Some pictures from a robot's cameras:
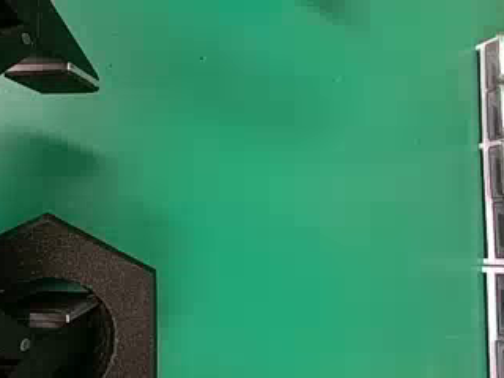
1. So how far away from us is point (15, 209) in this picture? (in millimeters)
around 165mm
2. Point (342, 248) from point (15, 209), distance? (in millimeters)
around 234mm
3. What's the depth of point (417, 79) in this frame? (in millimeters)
around 402mm
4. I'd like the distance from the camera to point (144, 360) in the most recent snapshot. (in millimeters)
around 154mm
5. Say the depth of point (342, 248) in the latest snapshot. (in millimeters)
around 291mm
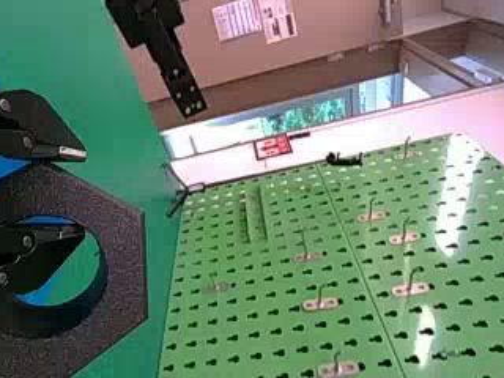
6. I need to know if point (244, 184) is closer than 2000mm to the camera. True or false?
true
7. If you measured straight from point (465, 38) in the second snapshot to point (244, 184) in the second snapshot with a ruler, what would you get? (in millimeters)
around 2148mm
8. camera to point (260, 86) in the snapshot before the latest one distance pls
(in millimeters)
around 264mm
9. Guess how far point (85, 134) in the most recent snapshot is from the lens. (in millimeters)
around 678mm
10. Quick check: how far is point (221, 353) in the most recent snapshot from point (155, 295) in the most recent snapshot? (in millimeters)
around 210mm
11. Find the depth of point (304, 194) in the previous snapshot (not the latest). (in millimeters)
around 274mm
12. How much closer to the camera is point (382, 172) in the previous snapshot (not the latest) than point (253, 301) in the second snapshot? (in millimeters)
502mm
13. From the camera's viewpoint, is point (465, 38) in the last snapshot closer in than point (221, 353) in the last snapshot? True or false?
false
